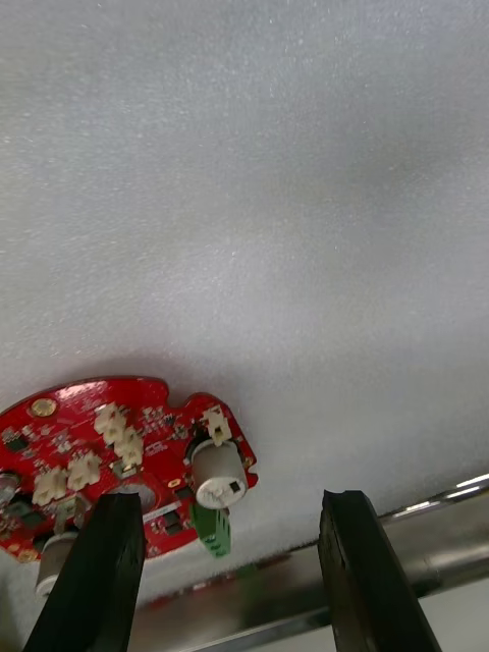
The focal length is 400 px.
**Question:** Estimate depth: pixel x=399, y=342. Tell me briefly.
**Answer:** About 13.6 cm from the camera.

**Question:** What's the range from the camera to the round red circuit board near x=112, y=464? Tell me briefly.
**Answer:** About 12.6 cm from the camera.

**Question:** distance the round red circuit board near x=112, y=464 and pixel x=399, y=342
Answer in a sentence.
**Answer:** That's roughly 10.2 cm.

